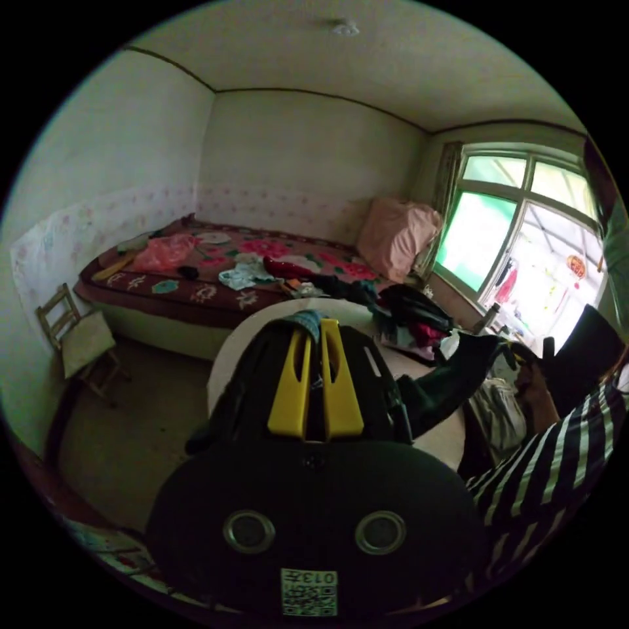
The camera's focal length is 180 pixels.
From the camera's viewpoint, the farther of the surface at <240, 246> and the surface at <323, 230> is the surface at <323, 230>.
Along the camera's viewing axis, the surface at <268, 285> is 1.5 m out.
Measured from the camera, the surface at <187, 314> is 1.2 m away.
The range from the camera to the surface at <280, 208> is 3.0 m.
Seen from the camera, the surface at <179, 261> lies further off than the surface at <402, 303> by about 0.4 m.
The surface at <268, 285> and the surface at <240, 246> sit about 1.2 m from each other.
